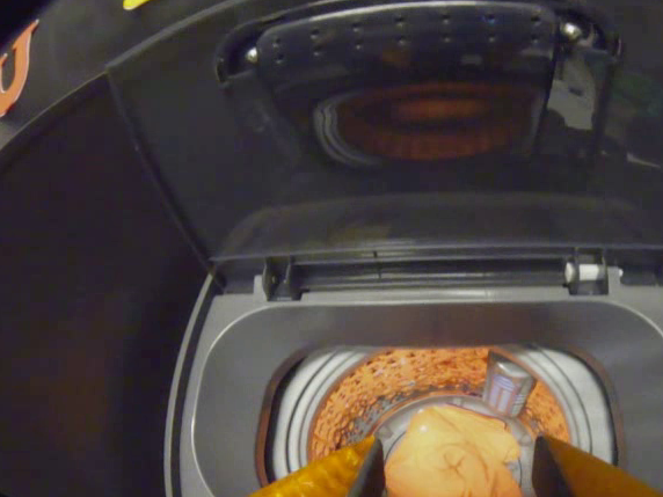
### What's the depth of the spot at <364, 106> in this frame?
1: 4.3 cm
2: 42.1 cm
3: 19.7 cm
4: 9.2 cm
3

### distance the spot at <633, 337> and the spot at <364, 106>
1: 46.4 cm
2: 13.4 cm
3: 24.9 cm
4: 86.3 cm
3

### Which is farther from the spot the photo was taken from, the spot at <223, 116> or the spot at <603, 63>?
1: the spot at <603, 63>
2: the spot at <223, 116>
2

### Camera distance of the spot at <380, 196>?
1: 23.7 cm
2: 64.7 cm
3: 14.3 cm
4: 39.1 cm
1

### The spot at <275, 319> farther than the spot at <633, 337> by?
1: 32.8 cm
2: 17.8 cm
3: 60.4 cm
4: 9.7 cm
4

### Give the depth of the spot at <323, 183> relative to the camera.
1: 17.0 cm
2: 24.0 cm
2

